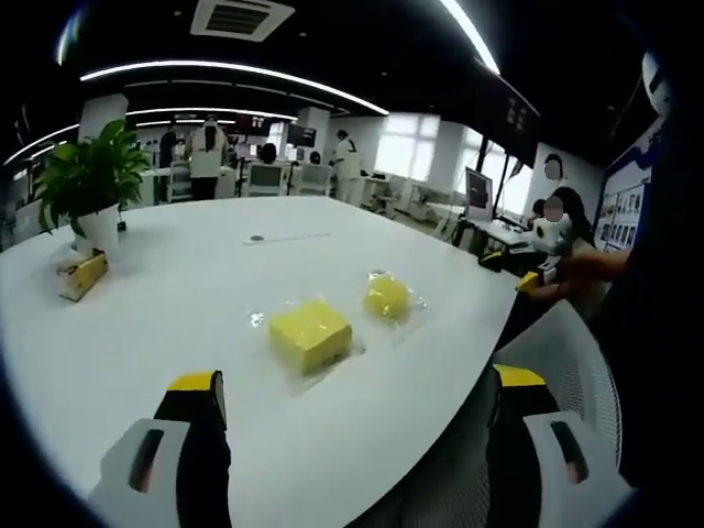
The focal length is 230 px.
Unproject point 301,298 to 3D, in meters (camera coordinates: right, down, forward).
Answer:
(-0.094, 0.060, 0.394)

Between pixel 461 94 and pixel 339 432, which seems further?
pixel 461 94

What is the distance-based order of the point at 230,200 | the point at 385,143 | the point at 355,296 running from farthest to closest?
the point at 385,143 > the point at 230,200 > the point at 355,296

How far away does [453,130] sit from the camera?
13.783ft

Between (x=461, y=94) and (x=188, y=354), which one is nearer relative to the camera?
(x=188, y=354)

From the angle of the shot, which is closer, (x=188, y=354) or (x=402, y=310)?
(x=188, y=354)

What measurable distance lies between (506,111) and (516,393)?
1172mm

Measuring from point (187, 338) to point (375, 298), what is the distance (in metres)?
0.297

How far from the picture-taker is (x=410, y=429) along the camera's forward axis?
201 mm

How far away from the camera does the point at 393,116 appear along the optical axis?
16.199 ft

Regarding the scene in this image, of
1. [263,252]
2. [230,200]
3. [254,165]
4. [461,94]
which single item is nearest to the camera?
[263,252]

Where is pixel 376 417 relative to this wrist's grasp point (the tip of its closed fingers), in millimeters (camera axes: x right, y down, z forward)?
(25, 116, 89)

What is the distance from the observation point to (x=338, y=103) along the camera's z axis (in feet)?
16.913

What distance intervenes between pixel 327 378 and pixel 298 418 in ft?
0.217

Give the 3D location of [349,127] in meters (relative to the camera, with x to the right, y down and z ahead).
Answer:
(-0.202, -3.842, 5.735)

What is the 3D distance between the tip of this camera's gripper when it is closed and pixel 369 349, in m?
0.203

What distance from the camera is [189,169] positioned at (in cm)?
204.9

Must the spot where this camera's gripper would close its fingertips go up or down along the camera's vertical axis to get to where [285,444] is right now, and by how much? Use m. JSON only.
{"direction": "down", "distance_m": 0.120}

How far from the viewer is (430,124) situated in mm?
4468

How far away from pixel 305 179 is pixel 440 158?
310.5cm

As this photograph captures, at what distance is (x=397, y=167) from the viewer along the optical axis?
514.9 cm

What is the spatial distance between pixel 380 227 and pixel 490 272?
0.465m

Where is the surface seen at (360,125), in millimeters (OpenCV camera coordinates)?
(103, -3744, 5532)

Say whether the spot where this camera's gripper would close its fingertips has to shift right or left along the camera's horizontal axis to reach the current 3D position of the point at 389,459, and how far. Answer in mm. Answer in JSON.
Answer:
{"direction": "right", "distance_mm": 35}

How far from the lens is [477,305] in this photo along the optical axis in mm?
485

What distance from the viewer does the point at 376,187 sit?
16.054ft

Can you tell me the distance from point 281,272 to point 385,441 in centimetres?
36.9
